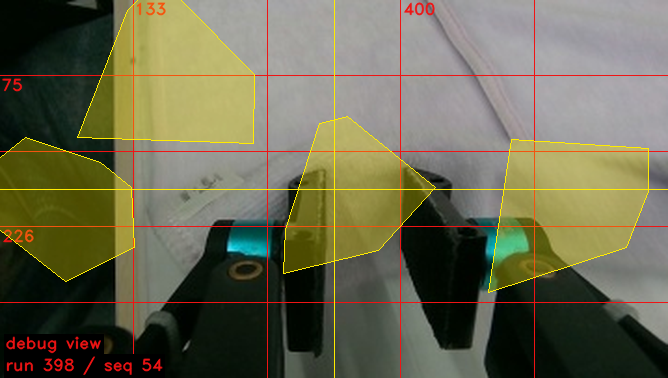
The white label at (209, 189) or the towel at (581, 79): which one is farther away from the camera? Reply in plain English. Between the white label at (209, 189) and the towel at (581, 79), the greater distance from the camera belongs to the towel.
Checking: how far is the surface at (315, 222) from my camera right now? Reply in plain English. The surface at (315, 222) sits 7.8 centimetres from the camera.
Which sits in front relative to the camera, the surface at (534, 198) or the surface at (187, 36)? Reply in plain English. Of the surface at (534, 198) and the surface at (187, 36), nearest the camera position is the surface at (534, 198).
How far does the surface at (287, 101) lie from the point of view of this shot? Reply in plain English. Relative to the camera, the surface at (287, 101) sits at a depth of 15.0 centimetres.
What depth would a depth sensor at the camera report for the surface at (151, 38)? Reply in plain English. The distance between the camera and the surface at (151, 38) comes out to 17.5 centimetres.
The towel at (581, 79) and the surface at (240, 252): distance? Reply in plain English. Measured in 3D, the distance from the towel at (581, 79) to the surface at (240, 252) is 13.3 centimetres.
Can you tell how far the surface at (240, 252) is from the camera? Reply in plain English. Seen from the camera, the surface at (240, 252) lies at a depth of 7.8 centimetres.
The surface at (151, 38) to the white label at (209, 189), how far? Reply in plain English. The straight-line distance between the surface at (151, 38) and the white label at (209, 189) is 9.8 centimetres.
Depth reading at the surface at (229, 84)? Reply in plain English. The surface at (229, 84) has a depth from the camera of 15.7 centimetres.
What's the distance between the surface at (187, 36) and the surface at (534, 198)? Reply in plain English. Measured in 3D, the distance from the surface at (187, 36) to the surface at (534, 198) is 15.0 centimetres.
